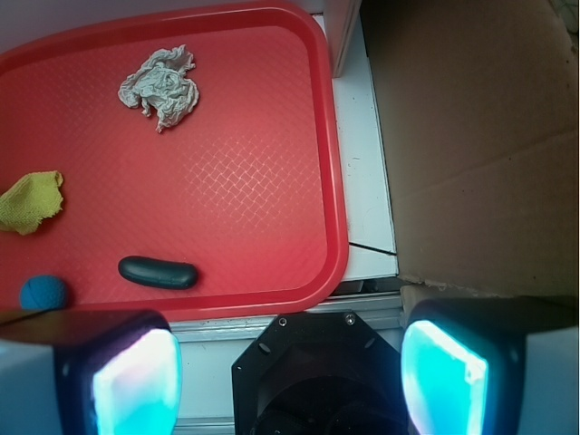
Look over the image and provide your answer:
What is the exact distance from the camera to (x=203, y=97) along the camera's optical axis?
325 mm

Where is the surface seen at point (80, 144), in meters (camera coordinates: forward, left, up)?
(0.320, 0.217, 0.086)

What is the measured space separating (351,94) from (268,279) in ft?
0.724

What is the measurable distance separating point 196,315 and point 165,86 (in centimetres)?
24.3

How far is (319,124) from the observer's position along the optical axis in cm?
31.6

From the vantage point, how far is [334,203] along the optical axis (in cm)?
30.3

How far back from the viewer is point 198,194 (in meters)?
0.316

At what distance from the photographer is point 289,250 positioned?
1.023ft

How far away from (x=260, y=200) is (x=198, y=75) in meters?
0.157

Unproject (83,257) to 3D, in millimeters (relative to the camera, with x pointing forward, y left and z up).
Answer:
(310, 205, -38)

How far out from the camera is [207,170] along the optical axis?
318 mm

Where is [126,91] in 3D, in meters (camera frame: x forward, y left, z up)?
(0.321, 0.165, 0.145)

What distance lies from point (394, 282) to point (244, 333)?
0.164m

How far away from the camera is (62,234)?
312mm

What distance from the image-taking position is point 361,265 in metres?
0.309

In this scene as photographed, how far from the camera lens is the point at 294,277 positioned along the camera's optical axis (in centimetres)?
31.0

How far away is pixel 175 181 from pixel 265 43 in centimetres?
18.5

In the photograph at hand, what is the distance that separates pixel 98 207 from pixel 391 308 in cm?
32.9
